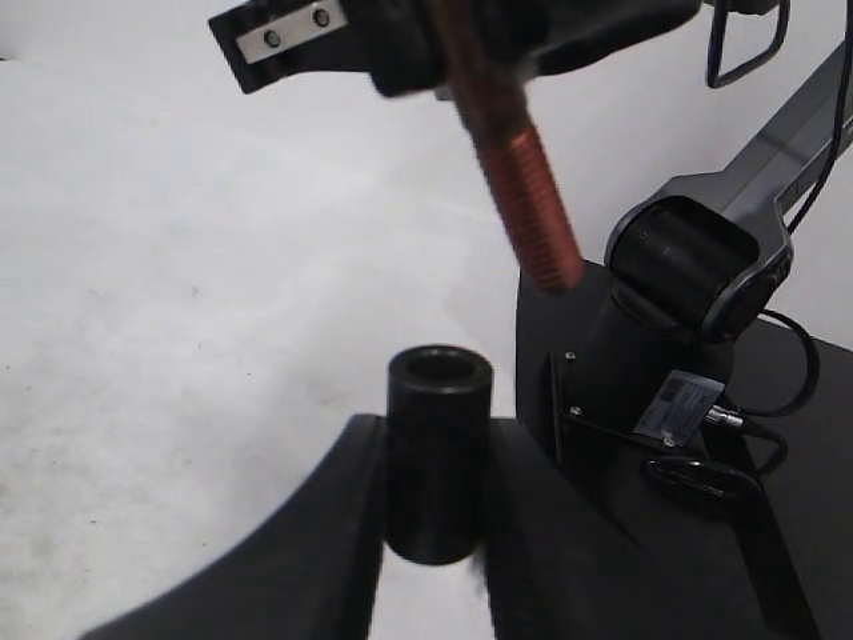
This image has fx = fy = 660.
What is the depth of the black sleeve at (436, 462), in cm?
11.0
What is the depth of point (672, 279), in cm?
40.8
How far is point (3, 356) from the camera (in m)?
0.38
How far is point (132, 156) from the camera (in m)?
0.62
